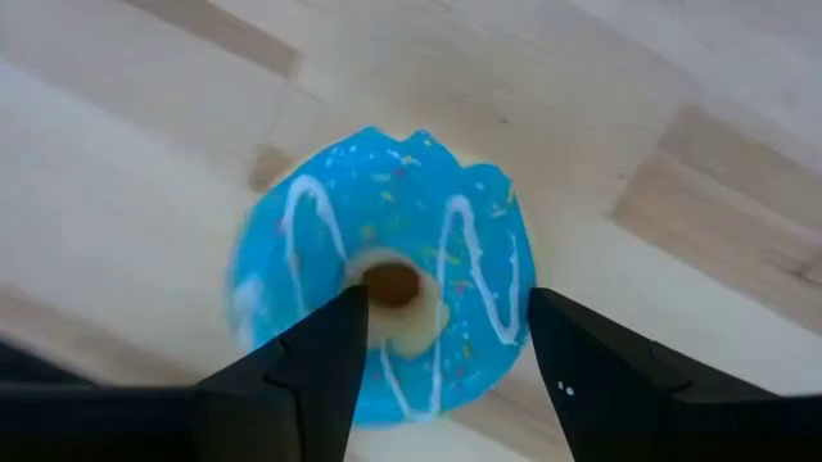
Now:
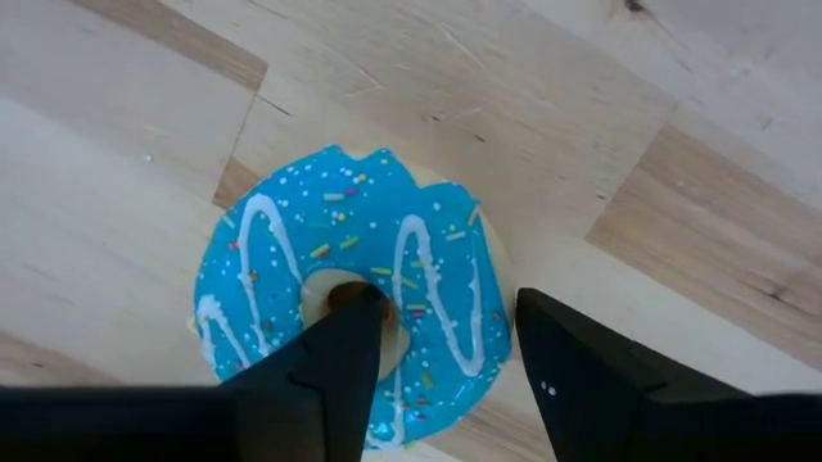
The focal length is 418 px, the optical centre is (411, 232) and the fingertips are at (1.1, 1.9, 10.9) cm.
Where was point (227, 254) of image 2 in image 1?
[274, 234]
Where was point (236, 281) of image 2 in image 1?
[282, 260]
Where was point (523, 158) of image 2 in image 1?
[548, 139]
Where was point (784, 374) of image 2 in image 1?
[809, 353]
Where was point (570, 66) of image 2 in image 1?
[594, 49]
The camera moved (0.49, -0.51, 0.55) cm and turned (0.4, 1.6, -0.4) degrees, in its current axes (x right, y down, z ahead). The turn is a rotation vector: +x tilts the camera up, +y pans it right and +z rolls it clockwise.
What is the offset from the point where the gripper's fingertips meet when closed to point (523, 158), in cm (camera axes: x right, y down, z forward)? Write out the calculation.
In image 1: (548, 139)
Lens distortion: small
Corrected for the turn = (548, 139) rotated by (-0.4, -1.6, 0.4) degrees = (536, 144)
Parallax in y = 144 - 158 = -14 px
Pixels from centre = 144 - 232 = -88 px
Depth = (focal length * move down - pixels from centre * move ahead) / parallax = (418 * (-0.51) - (-88) * 0.55) / (-14) = (-213.18 - (-48.4)) / (-14) = -164.78 / (-14) = 11.8 cm
Right of the camera = (x - centre x) * depth / focal length = (523 - 411) * 11.8 / 418 = 3.2 cm
Down from the camera = (y - centre y) * depth / focal length = (158 - 232) * 11.8 / 418 = -2.1 cm
From the fingertips = (right, down, depth) - fingertips = (3.2, -2.1, 11.8) - (1.1, 1.9, 10.9) = (2.1, -4.0, 0.9) cm
Between the fingers? no
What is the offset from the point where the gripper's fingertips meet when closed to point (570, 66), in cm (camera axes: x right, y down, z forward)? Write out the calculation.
In image 1: (594, 49)
Lens distortion: small
Corrected for the turn = (594, 49) rotated by (-0.4, -1.6, 0.4) degrees = (581, 56)
Parallax in x = 581 - 570 = 11 px
Pixels from centre = 581 - 411 = 170 px
Depth = (focal length * move right - pixels from centre * move ahead) / parallax = (418 * 0.49 - 170 * 0.55) / 11 = (204.82 - 93.5) / 11 = 111.32 / 11 = 10.1 cm
Right of the camera = (x - centre x) * depth / focal length = (570 - 411) * 10.1 / 418 = 3.8 cm
Down from the camera = (y - centre y) * depth / focal length = (66 - 232) * 10.1 / 418 = -4.0 cm
From the fingertips = (right, down, depth) - fingertips = (3.8, -4.0, 10.1) - (1.1, 1.9, 10.9) = (2.7, -5.9, -0.8) cm
Between the fingers? no
